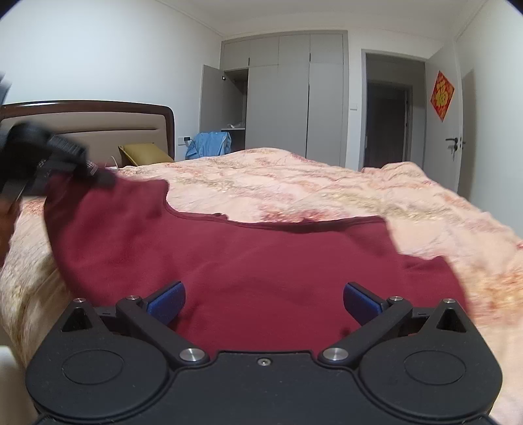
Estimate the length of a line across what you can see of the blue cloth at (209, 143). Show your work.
Physical size ≈ 50.8 cm
Edges: (188, 146), (231, 141)
Apparent size = sqrt((231 - 188)^2 + (146 - 141)^2) = 43 px
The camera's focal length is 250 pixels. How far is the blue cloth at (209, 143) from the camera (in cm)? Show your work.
Depth = focal length * physical size / apparent size = 250 * 50.8 / 43 = 295.3 cm
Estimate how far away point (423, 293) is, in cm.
18.2
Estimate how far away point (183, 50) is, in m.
2.202
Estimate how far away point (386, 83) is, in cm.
313.9
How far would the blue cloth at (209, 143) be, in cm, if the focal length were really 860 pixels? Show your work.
Depth = focal length * physical size / apparent size = 860 * 50.8 / 43 = 1016.0 cm
